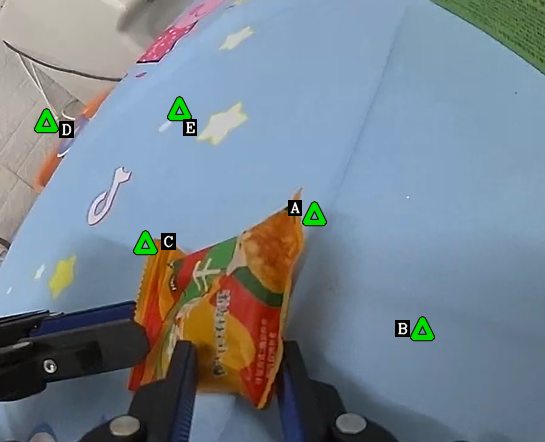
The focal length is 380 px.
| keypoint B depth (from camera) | 11.0 centimeters |
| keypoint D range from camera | 90.2 centimeters |
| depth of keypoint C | 21.9 centimeters |
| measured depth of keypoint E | 30.1 centimeters |
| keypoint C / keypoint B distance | 16.5 centimeters |
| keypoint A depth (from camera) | 16.0 centimeters |
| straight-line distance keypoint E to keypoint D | 83.4 centimeters |
